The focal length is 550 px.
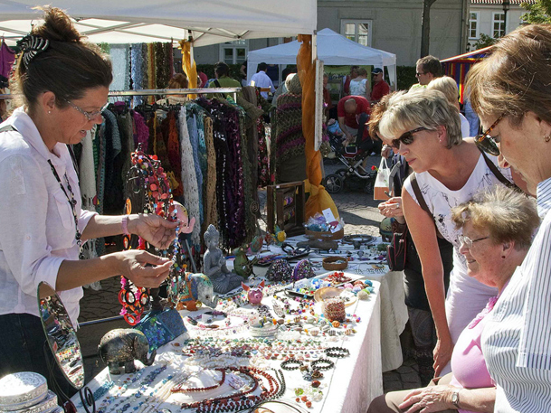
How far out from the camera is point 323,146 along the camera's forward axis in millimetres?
6138

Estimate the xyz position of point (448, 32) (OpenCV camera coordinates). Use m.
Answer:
(7.08, -7.16, 22.58)

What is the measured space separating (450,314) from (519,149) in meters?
1.47

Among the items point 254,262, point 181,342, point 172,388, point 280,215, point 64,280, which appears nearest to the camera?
point 64,280

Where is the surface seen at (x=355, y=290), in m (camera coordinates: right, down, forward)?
(0.41, 0.43, 2.86)

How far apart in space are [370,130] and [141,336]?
1.39 metres

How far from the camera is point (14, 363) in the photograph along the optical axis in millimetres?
1644

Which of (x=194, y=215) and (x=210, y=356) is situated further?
(x=194, y=215)

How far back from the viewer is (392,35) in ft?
73.4

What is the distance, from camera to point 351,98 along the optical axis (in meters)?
9.68

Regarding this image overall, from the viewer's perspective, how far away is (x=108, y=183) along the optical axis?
428 centimetres

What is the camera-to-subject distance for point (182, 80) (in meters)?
6.08

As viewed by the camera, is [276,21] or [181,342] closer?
[181,342]

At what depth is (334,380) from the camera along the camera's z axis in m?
1.94

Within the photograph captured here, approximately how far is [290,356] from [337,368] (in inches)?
7.6

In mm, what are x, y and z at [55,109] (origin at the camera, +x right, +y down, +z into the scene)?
(-649, -286, 1652)

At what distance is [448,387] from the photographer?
189 centimetres

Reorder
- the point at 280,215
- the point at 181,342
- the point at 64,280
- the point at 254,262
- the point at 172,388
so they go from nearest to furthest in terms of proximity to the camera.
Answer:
the point at 64,280 → the point at 172,388 → the point at 181,342 → the point at 254,262 → the point at 280,215

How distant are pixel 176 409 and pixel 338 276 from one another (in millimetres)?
1563

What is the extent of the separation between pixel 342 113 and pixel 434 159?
7609mm

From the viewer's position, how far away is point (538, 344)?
85 centimetres

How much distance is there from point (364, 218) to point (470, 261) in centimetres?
521

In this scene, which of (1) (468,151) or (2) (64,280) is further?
(1) (468,151)
